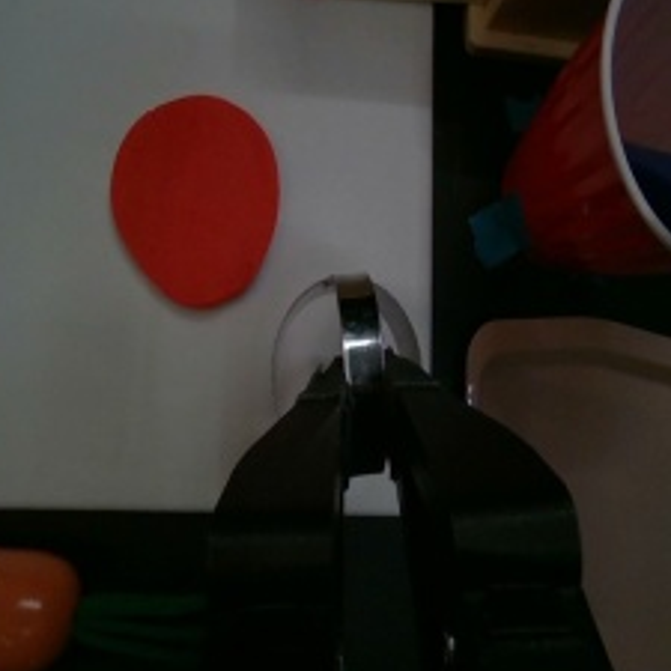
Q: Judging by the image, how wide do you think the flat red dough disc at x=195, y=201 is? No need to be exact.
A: The flat red dough disc at x=195, y=201: about 3 inches.
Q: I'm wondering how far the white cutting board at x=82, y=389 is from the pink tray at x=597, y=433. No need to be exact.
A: Around 10 inches.
